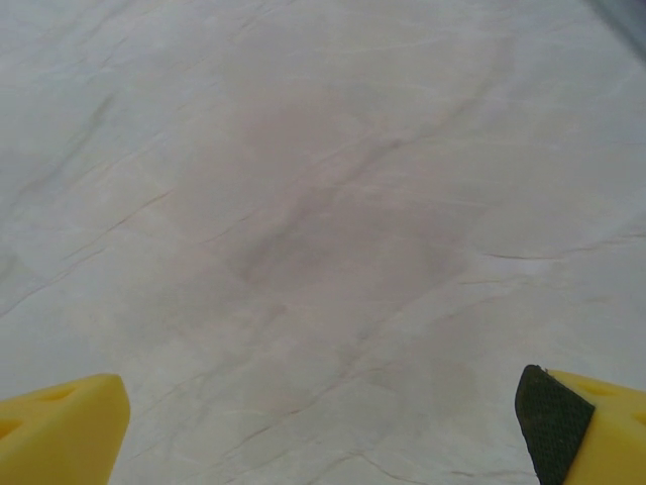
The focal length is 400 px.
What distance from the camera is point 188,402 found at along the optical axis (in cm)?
16.7

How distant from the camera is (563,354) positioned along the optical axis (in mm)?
155

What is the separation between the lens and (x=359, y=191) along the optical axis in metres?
0.183

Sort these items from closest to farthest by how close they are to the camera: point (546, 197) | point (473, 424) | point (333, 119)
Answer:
point (473, 424)
point (546, 197)
point (333, 119)

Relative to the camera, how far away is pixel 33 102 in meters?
0.220

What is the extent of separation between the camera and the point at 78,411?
0.076m

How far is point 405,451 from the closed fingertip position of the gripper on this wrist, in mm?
82

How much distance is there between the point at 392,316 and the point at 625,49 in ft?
0.556

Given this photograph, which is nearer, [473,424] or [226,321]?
[473,424]

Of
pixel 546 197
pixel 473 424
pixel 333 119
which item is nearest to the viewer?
pixel 473 424

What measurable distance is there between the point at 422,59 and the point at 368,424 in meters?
0.173

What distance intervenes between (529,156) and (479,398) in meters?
0.108

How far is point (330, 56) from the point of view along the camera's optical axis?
0.205m

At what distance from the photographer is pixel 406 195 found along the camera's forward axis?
0.590 feet

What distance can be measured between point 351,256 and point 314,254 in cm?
1.7

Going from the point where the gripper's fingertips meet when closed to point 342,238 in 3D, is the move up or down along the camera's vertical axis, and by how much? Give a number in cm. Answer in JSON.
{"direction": "up", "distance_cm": 3.7}

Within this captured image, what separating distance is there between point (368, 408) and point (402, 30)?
0.183m

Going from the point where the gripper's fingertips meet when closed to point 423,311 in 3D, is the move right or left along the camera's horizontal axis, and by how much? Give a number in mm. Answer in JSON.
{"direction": "right", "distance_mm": 42}

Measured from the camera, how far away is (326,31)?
20.9cm

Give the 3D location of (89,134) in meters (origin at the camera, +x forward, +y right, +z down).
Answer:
(0.210, -0.122, -0.058)

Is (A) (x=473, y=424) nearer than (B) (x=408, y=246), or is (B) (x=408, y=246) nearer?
(A) (x=473, y=424)

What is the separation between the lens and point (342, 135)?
0.192 meters

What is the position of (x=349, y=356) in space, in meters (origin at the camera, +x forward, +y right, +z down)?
(0.164, 0.013, 0.046)

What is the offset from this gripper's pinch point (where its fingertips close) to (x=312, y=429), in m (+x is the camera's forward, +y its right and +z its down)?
(0.066, -0.004, 0.040)

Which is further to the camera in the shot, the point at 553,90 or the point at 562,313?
the point at 553,90

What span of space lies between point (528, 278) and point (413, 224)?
0.052m

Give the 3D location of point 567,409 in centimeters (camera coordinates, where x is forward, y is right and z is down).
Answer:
(7.6, 4.8, 3.2)
